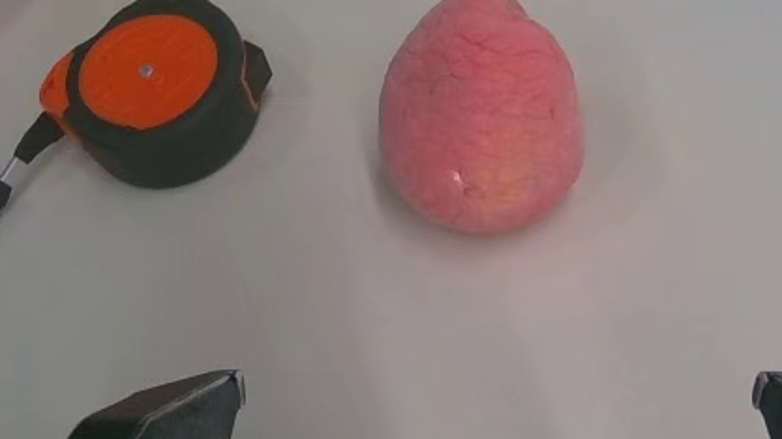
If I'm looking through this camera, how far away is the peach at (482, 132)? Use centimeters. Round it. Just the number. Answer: 20
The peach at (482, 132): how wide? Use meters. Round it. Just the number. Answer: 0.06
